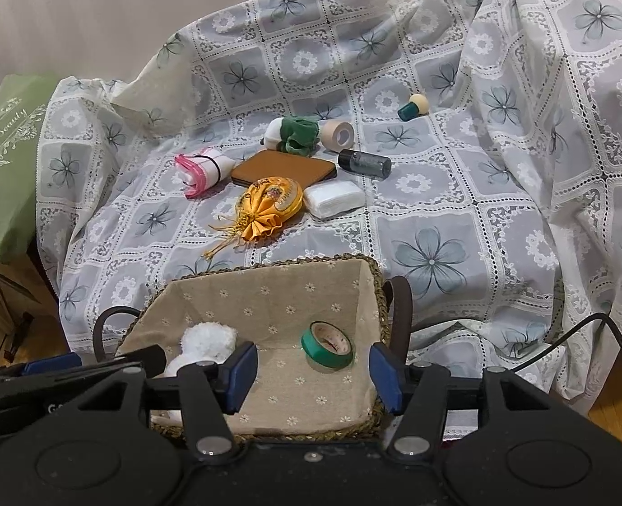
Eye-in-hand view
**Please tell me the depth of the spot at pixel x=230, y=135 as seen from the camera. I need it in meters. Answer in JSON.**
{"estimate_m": 0.642}

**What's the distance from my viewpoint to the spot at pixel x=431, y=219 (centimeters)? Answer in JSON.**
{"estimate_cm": 33.5}

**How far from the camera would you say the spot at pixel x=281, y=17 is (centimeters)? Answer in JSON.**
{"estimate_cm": 49.1}

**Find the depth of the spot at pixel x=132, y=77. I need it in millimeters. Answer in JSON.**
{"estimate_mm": 595}

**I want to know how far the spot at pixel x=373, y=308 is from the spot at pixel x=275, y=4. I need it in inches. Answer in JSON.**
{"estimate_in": 21.7}

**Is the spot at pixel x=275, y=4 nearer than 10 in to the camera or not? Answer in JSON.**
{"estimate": false}

